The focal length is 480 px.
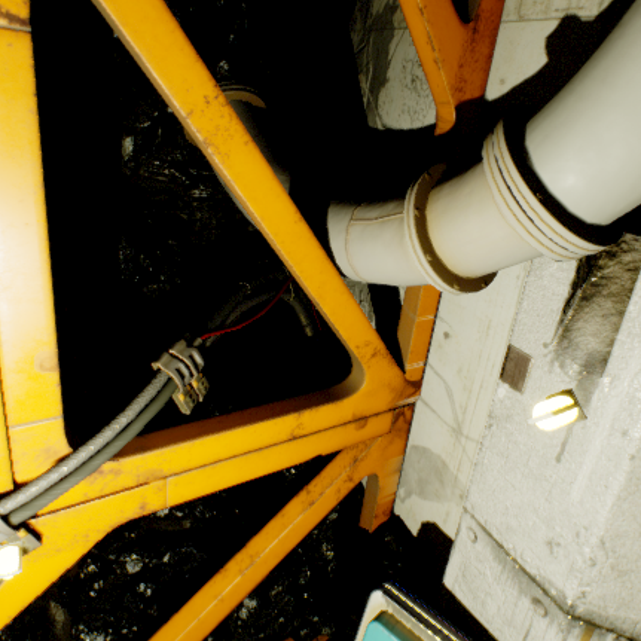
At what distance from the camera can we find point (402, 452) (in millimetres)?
3634

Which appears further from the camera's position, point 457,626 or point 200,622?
point 200,622

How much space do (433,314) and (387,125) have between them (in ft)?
4.63

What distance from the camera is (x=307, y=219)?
8.82ft

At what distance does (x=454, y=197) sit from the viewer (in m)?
1.88

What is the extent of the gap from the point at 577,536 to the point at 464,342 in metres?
1.23

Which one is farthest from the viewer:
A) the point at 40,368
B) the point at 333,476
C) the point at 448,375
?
the point at 333,476

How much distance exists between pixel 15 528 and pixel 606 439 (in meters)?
2.54

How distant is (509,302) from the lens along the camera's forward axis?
2624 millimetres

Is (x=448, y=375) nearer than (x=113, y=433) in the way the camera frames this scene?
No

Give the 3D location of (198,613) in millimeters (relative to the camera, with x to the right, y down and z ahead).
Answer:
(-751, 1825, 3300)

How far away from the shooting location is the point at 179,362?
2.58 metres

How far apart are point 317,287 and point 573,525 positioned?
5.18 feet

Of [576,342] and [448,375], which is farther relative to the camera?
[448,375]

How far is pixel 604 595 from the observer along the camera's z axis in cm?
202

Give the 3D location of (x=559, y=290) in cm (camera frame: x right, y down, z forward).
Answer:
(99, -13, 188)

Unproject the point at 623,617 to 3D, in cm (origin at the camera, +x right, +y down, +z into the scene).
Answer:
(126, 121, 202)

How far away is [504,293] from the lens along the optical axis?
2.64 metres

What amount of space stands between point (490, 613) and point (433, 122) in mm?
2776

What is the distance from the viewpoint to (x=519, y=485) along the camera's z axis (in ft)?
7.33

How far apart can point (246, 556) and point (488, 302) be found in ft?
7.53

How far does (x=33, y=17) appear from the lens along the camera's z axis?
2.75 m

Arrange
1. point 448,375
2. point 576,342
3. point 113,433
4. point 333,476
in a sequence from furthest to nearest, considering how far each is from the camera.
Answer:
point 333,476 → point 448,375 → point 113,433 → point 576,342
